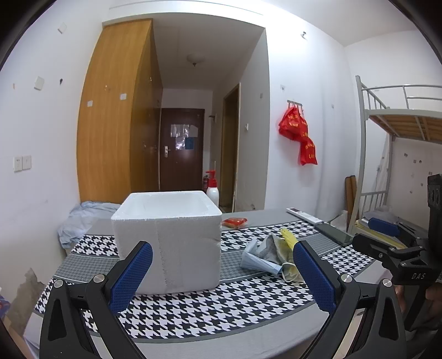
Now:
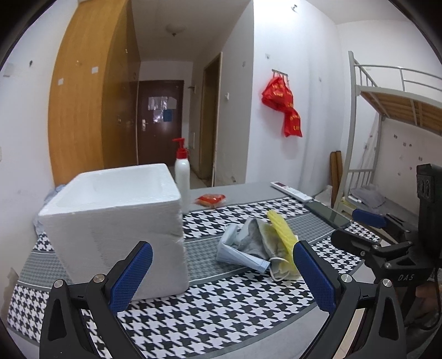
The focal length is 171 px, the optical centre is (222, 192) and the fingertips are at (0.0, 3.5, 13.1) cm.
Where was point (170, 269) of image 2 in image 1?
[208, 266]
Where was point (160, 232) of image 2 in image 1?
[206, 237]
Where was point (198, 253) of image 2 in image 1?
[226, 262]
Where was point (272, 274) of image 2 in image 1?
[284, 277]
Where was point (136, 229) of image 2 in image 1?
[190, 234]
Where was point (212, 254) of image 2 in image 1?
[237, 262]
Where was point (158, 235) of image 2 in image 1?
[204, 239]
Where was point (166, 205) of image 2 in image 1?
[212, 218]
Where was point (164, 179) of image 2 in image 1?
[206, 202]
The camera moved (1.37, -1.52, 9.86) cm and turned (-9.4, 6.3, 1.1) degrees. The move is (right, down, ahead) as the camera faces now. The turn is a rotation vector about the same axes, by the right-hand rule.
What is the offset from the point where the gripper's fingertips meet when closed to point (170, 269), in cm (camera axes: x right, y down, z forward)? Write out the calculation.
Match in image 1: (208, 266)
Lens distortion: significant, but it mostly cancels in the depth
With the camera's turn undone = (208, 266) rotated by (9.4, -6.3, -1.1) degrees = (191, 236)
Disparity in y = 236 − 269 = -33 px
Pixels from centre = 236 − 192 = 44 px
Depth = (focal length × move down − pixels from centre × move ahead) ÷ disparity = (171 × (-1.52) − 44 × 9.86) ÷ (-33) = (-259.92 − 433.84) ÷ (-33) = -693.76 ÷ (-33) = 21.0 cm
Right of the camera ≈ -7.2 cm
Down from the camera ≈ 10.6 cm
From the fingertips = (right, down, depth) − fingertips = (-7.2, 10.6, 21.0) − (0.0, 3.5, 13.1) = (-7.2, 7.1, 7.9) cm
Between the fingers? no
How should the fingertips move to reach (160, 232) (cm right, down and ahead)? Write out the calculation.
Match in image 1: (206, 237)
Lens distortion: too large to triangulate
Depth ≈ 17.9 cm
Right of the camera ≈ -7.0 cm
Down from the camera ≈ 4.6 cm
From the fingertips = (right, down, depth) − fingertips = (-7.0, 4.6, 17.9) − (0.0, 3.5, 13.1) = (-7.0, 1.1, 4.8) cm
Between the fingers? no
